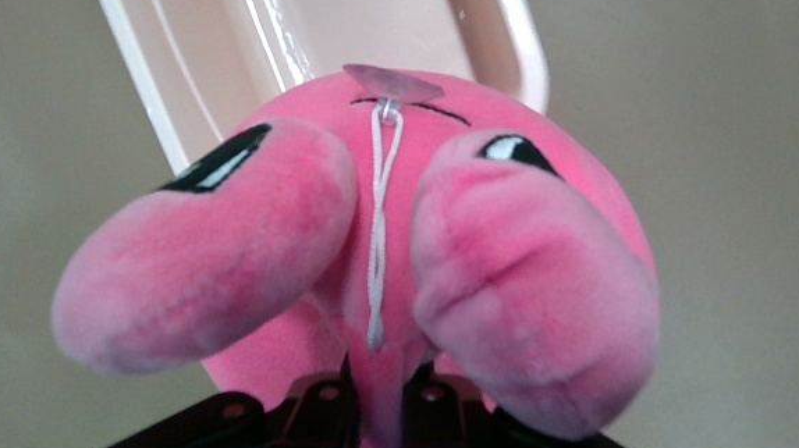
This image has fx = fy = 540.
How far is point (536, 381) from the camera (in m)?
0.091
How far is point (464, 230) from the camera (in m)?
0.104
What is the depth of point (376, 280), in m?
0.128
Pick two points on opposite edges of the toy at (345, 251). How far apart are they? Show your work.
True size ≈ 10.1 cm
Opposite edges: (177, 178), (644, 382)
Size in pixels = √((644 − 177)² + (382 − 178)²) = 510 px
